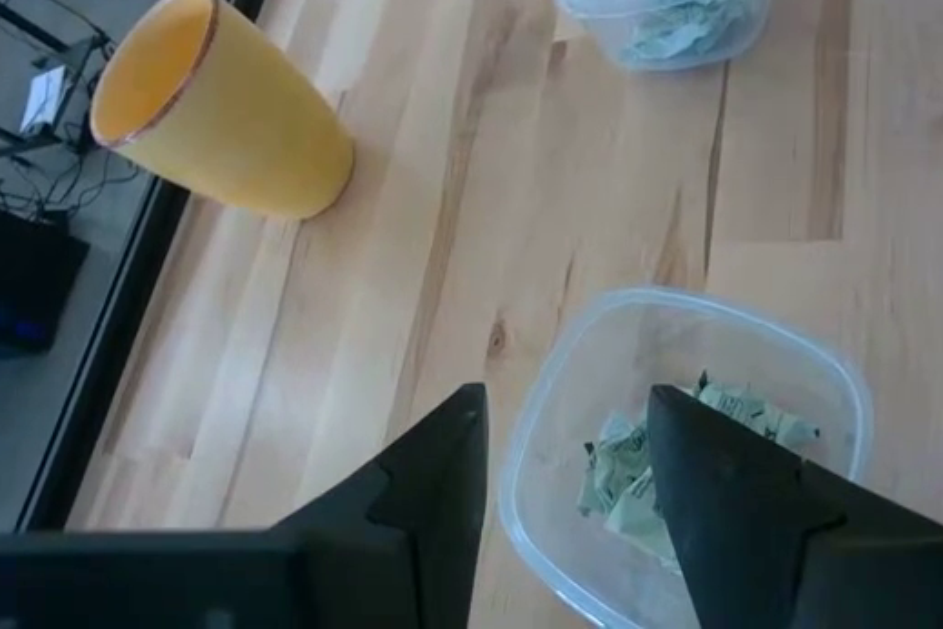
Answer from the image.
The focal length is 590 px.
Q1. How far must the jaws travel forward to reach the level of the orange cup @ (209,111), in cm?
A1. About 16.8cm

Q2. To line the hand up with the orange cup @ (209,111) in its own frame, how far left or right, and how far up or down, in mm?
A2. Left by 142mm and up by 49mm

